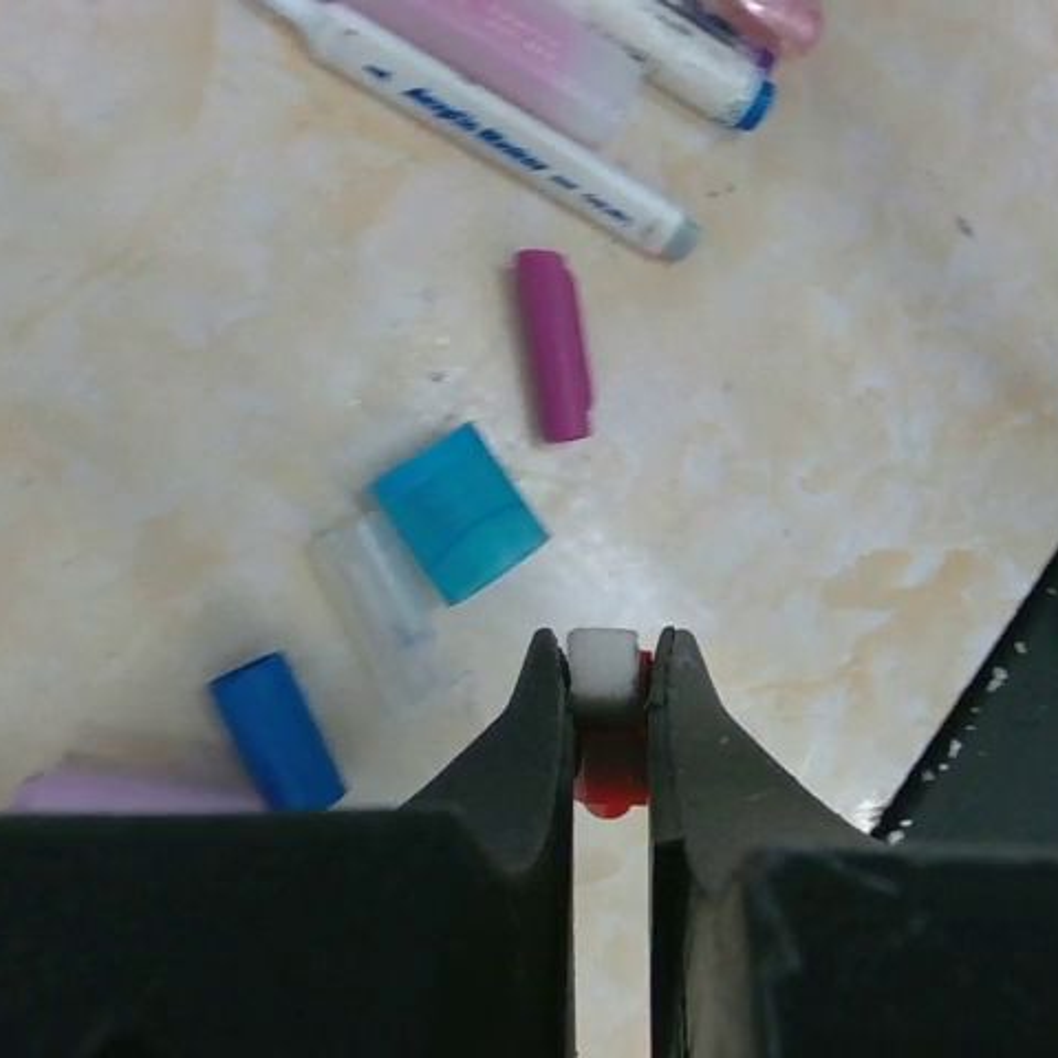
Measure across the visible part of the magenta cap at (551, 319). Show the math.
Physical size: about 4.2 cm
Endpoints: (540, 249), (571, 439)
Size in pixels = sqrt((571 - 540)^2 + (439 - 249)^2) = 193 px
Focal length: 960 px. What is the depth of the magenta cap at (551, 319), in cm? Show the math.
Distance from the camera = focal length * physical size / size in pixels = 960 * 4.2 / 193 = 20.9 cm
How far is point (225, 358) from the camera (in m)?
0.19
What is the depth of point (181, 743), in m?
0.18
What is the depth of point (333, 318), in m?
0.20
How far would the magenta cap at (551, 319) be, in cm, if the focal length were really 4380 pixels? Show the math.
Distance from the camera = focal length * physical size / size in pixels = 4380 * 4.2 / 193 = 95.3 cm
